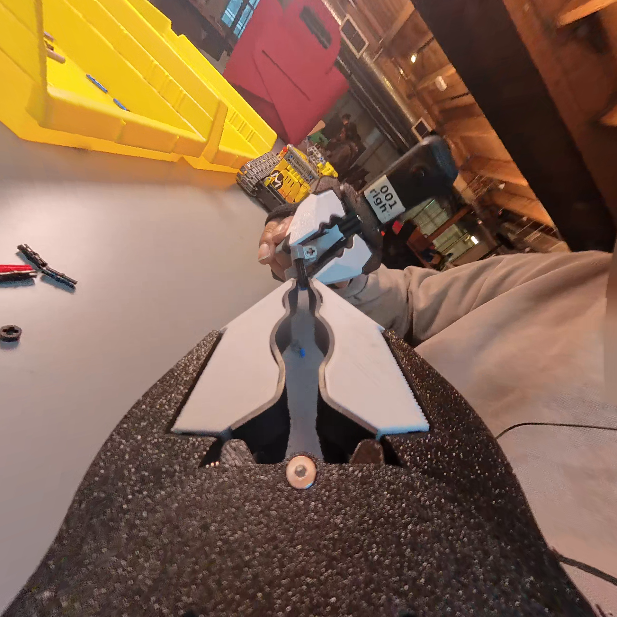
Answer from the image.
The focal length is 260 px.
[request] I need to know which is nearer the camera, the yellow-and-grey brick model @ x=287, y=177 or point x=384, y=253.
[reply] yellow-and-grey brick model @ x=287, y=177
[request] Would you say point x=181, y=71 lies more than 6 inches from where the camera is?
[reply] yes
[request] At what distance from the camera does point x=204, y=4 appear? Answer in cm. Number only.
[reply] 276.2
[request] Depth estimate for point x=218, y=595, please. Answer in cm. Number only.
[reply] 3.8
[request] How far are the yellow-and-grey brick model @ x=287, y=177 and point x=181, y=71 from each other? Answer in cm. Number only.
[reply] 20.0
